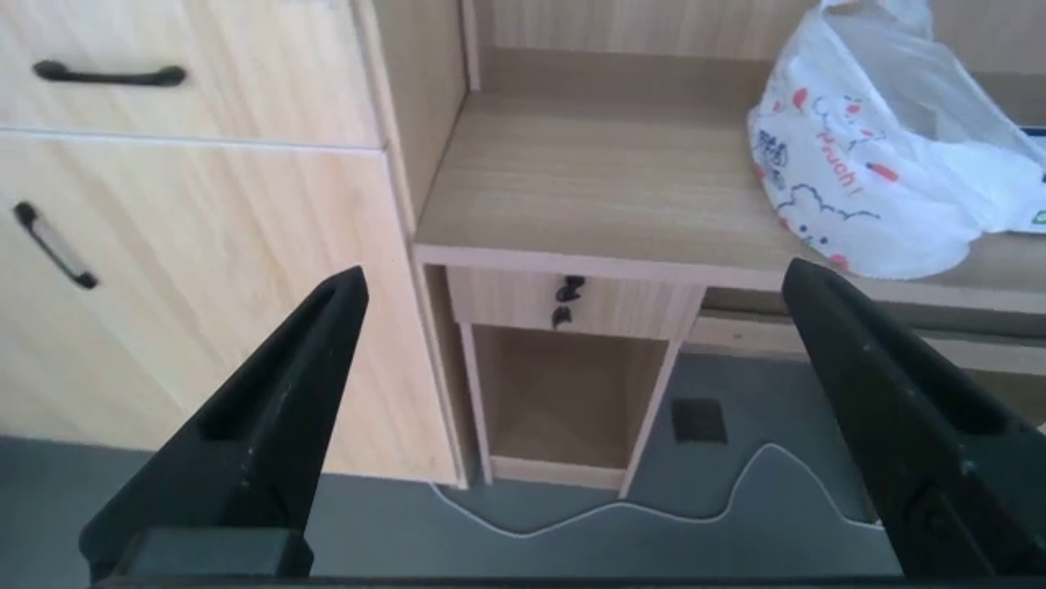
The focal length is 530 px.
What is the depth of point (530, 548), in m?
0.918
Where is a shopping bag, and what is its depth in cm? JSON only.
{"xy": [881, 156], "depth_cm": 44.7}
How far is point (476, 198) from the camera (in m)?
0.554
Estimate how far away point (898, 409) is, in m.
0.088
